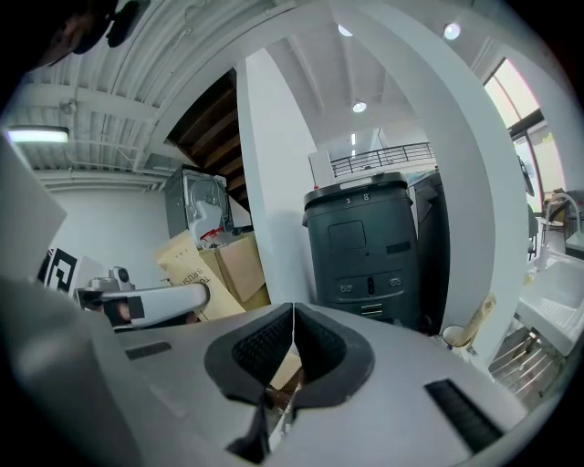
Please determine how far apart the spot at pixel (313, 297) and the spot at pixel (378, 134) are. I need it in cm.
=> approx. 639.2 cm
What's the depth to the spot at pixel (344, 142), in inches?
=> approx. 189.9 in
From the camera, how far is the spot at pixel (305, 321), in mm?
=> approx. 87 mm
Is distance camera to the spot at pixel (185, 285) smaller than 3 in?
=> no
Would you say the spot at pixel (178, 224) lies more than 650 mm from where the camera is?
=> yes
